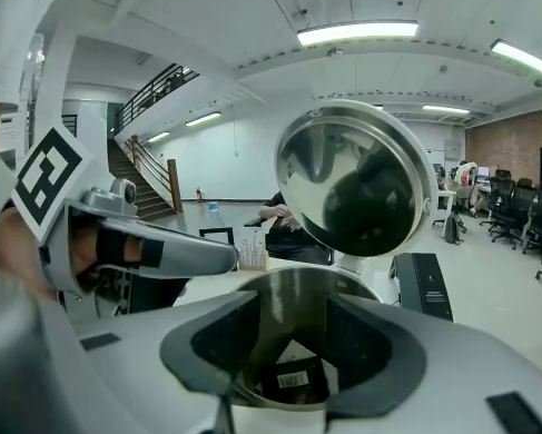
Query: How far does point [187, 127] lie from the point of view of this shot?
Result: 4.738 meters
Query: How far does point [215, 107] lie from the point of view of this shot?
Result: 3.963 meters
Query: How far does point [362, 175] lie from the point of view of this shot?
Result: 0.097 meters
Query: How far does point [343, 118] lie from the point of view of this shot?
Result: 0.081 meters
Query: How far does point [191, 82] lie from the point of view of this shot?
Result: 2.819 meters
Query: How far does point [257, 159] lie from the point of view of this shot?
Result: 4.078 meters
